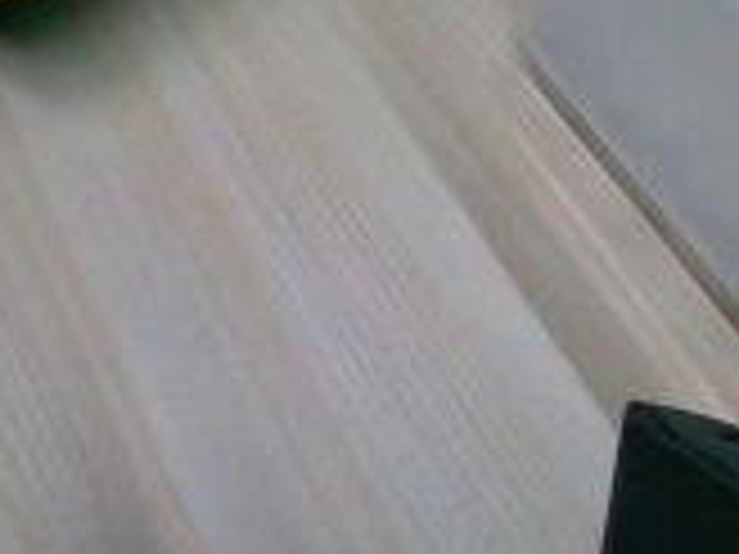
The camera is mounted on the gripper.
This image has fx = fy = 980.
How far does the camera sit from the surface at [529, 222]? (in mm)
approximately 196 mm
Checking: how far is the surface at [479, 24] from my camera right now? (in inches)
approximately 9.0 in
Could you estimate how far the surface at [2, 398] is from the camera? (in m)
approximately 0.158 m
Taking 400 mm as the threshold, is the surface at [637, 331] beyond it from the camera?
no
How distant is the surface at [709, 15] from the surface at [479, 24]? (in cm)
approximately 7.3 cm
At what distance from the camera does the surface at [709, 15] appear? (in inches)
approximately 6.4 in
